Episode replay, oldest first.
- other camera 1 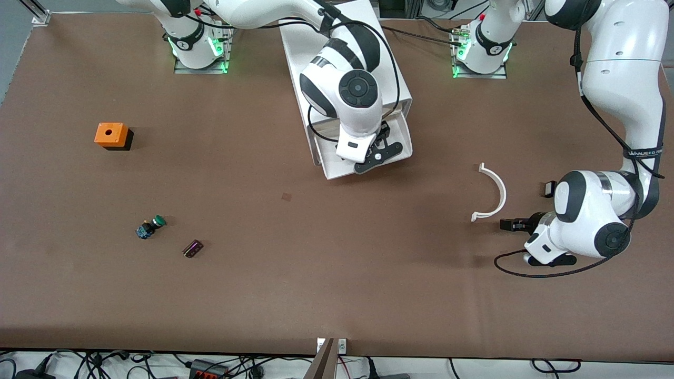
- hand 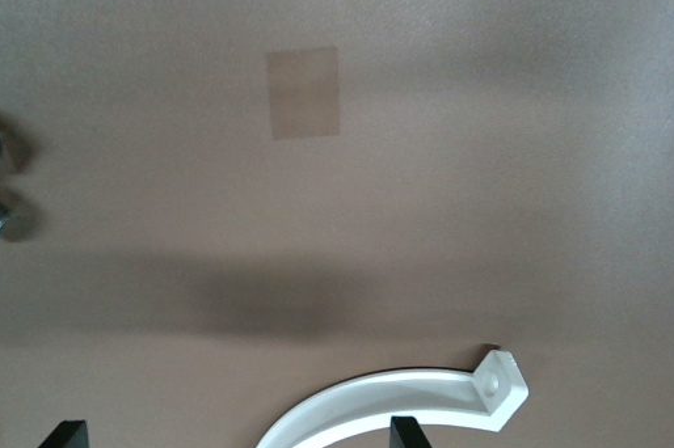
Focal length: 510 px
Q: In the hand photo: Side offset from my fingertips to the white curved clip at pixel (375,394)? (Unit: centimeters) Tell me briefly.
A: 5.4 cm to the right.
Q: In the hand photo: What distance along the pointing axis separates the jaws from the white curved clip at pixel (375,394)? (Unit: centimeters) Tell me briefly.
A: It's 5.2 cm.
